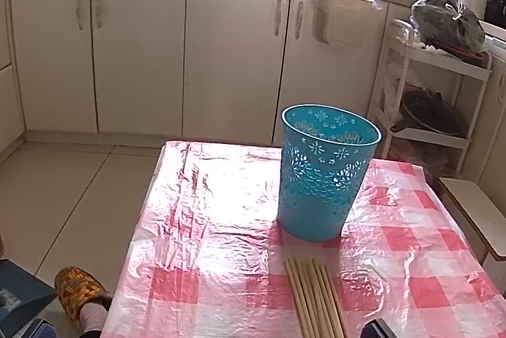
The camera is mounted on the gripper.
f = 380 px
A gripper closing on the teal cut-out basket needs an opening of about 109 millimeters.
